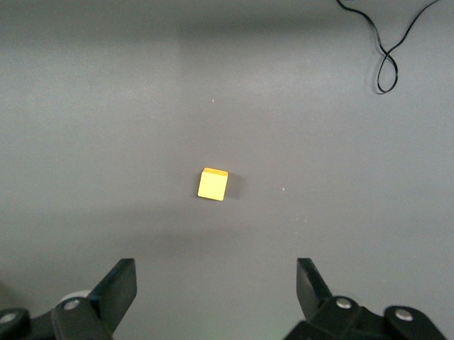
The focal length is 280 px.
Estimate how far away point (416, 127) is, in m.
0.56
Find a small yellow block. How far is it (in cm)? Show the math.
Location: (213, 180)
Edges: (200, 181), (226, 186)
Size in the image = sqrt((226 - 200)^2 + (186 - 181)^2) = 26 px
Real size: about 5.0 cm
Depth = focal length * real size / size in the image = 280 * 5.0 / 26 = 53.8 cm
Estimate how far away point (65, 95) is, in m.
0.56
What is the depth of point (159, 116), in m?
0.56
